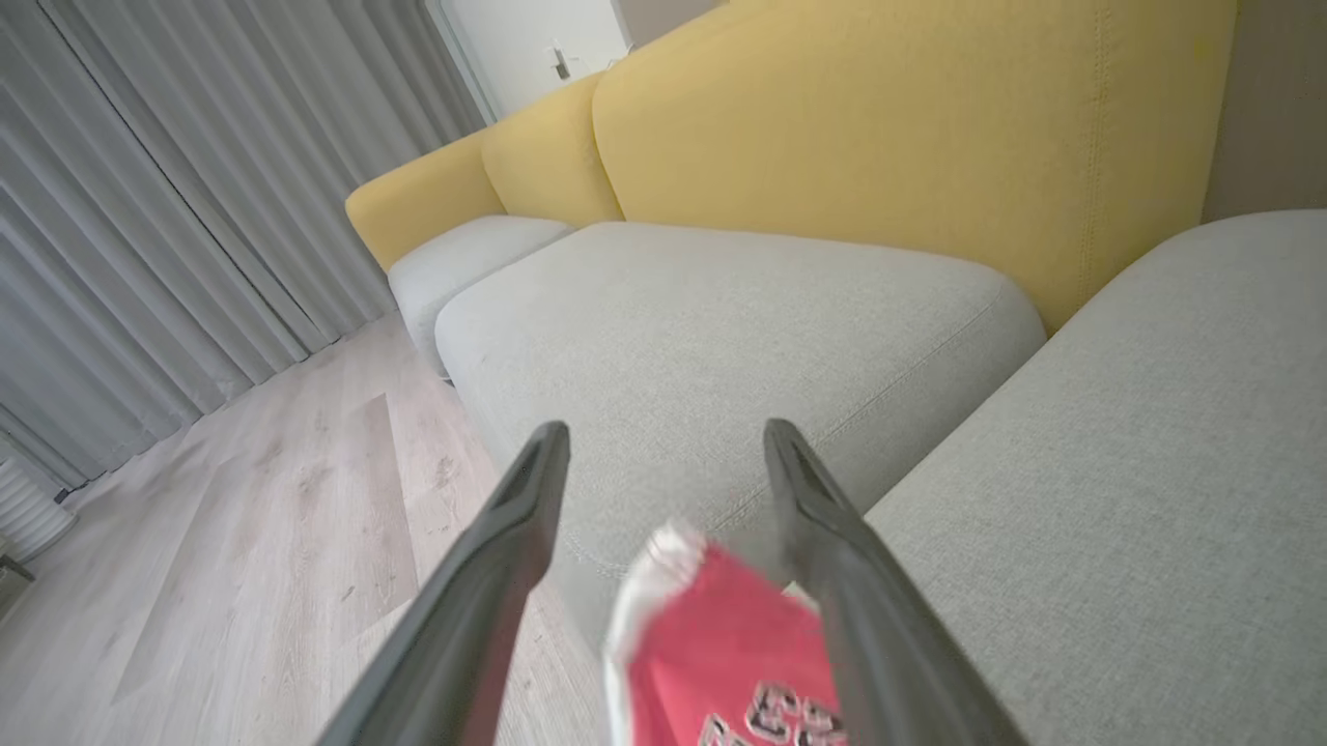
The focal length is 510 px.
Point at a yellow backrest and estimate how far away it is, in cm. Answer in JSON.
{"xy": [983, 131], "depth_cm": 52.4}
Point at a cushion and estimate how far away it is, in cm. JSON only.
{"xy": [660, 335], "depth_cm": 61.4}
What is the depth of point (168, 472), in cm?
208.5
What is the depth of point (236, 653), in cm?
99.0
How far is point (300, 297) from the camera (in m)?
2.732
